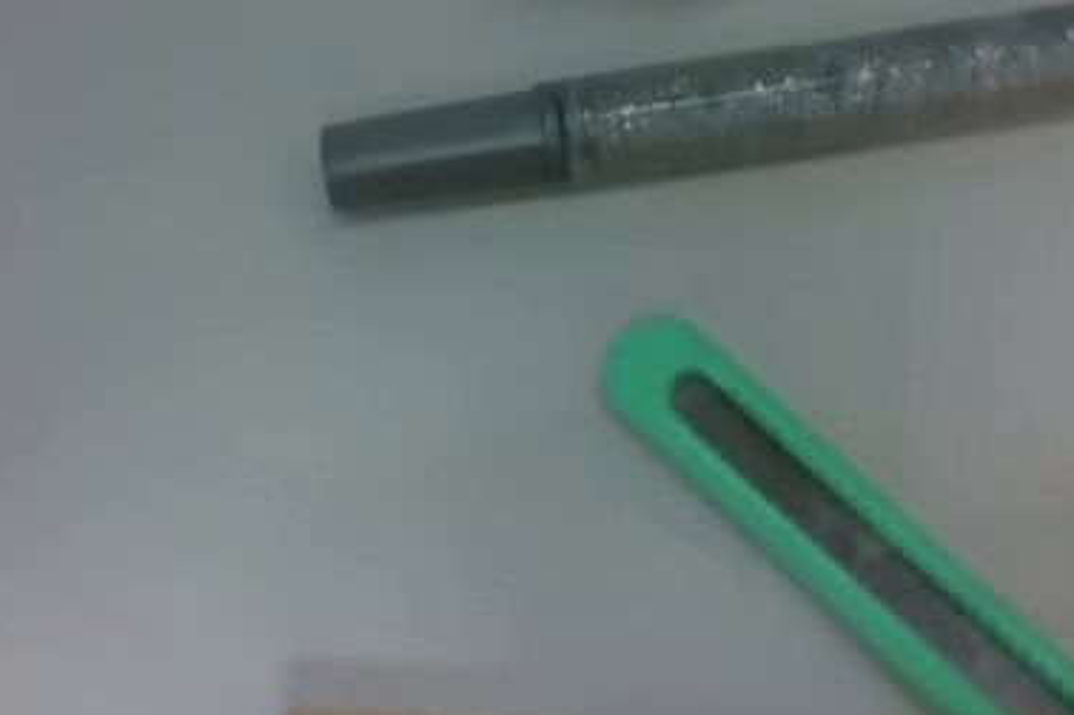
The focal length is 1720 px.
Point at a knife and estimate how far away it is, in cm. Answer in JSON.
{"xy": [910, 596], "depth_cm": 21.1}
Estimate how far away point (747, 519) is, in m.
0.22
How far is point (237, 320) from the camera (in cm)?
23.2
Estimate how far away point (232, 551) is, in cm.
22.1
